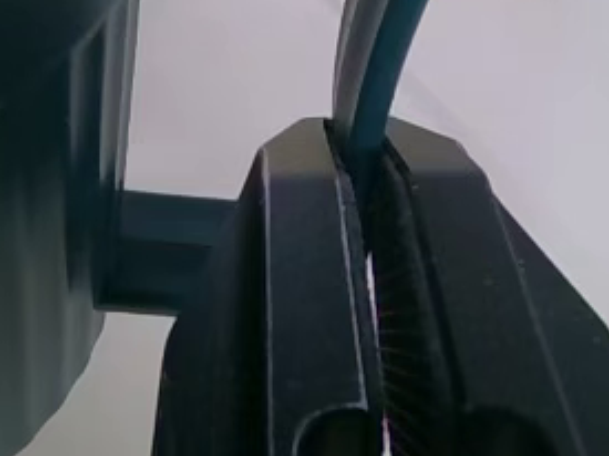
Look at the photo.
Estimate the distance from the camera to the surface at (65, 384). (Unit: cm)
Roughly 10.4 cm from the viewpoint.
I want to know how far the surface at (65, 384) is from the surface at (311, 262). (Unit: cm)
Straight line: 4.9 cm.
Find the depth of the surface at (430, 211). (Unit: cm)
That's 7.3 cm.
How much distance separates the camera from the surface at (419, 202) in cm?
Around 7.3 cm.
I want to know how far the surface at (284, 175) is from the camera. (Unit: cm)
Estimated at 7.5 cm.
